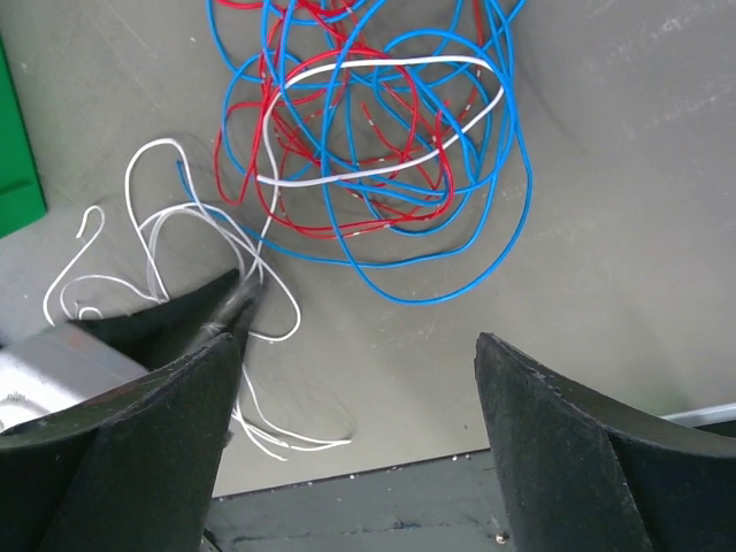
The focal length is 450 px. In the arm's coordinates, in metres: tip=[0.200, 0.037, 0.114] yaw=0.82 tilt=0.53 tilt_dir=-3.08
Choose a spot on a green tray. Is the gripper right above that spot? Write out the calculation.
Green tray: pixel (21, 196)
Where the gripper would land: (439, 227)
Gap right in the image ~ -0.298 m
Gap up in the image ~ -0.017 m, after correcting for the viewing angle (in raw pixels, the point is above the landing spot)
Image right, in the arm's axes = (cos(yaw), sin(yaw)) = (cos(0.82), sin(0.82)) = (0.682, 0.731)
Image up, in the arm's axes = (-sin(yaw), cos(yaw)) = (-0.731, 0.682)
Move = gap right * image right + gap up * image up = -0.298 * (0.682, 0.731) + (-0.017) * (-0.731, 0.682) = (-0.191, -0.229) m
Goal = tip + move = (0.200, 0.037) + (-0.191, -0.229) = (0.009, -0.192) m
Length of the move = sqrt((-0.191)**2 + (-0.229)**2) = 0.298 m
Lined up (within 0.02 m)? 0.298 >= 0.02, so no
